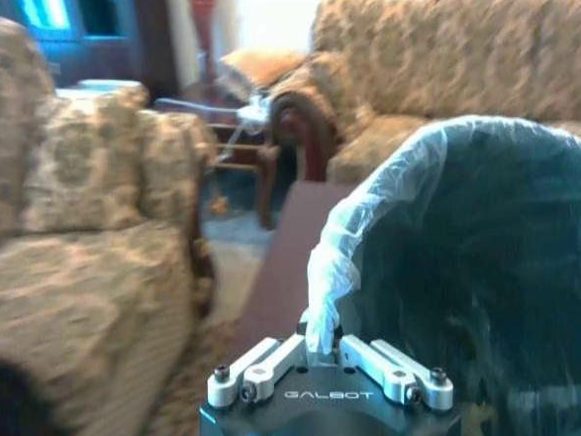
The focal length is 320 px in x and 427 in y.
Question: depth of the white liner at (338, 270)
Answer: 16.5 centimetres

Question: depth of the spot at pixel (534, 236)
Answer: 21.9 centimetres

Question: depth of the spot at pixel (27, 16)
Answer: 232.7 centimetres

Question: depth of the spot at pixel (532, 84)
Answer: 174.3 centimetres

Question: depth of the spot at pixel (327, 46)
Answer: 194.6 centimetres

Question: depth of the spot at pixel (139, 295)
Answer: 92.7 centimetres

